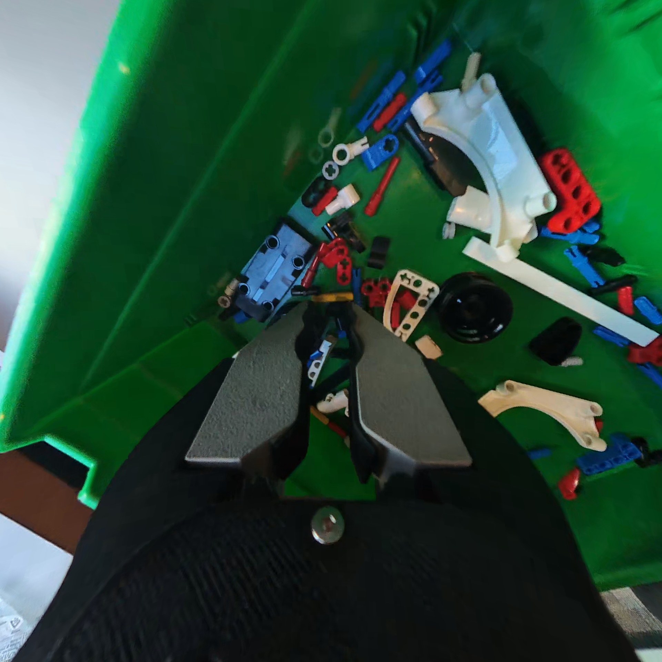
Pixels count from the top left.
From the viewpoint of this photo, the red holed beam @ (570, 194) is 4.3 inches away.
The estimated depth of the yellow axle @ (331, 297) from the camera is 6.0 inches.
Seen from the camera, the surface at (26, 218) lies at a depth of 6.6 inches.
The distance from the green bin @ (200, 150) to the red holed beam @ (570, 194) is 5.2 inches.
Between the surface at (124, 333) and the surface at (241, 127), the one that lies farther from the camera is the surface at (124, 333).
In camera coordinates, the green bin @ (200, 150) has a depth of 2.4 inches.
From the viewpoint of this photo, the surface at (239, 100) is 2.3 inches away.
